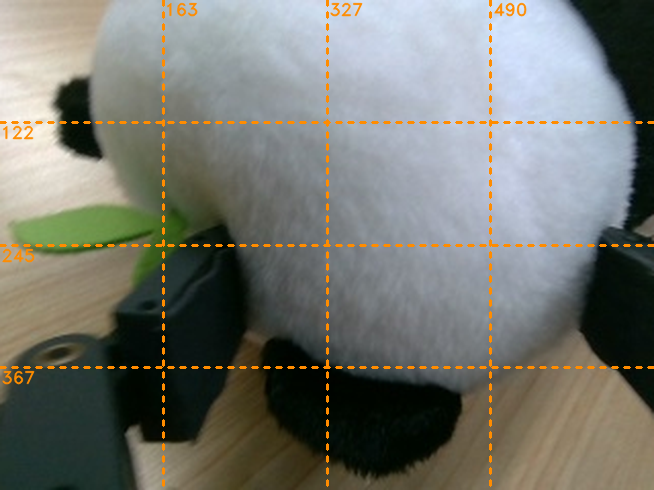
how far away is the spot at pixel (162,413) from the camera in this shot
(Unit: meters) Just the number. 0.067
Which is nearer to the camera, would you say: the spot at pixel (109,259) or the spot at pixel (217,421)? spot at pixel (217,421)
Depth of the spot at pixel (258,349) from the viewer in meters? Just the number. 0.132
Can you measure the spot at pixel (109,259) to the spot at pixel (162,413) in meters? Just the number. 0.099
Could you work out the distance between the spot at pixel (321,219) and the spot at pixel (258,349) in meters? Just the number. 0.072
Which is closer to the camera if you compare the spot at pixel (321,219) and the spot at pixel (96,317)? spot at pixel (321,219)
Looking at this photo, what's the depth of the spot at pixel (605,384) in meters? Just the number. 0.153
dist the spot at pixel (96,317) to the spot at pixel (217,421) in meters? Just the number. 0.049
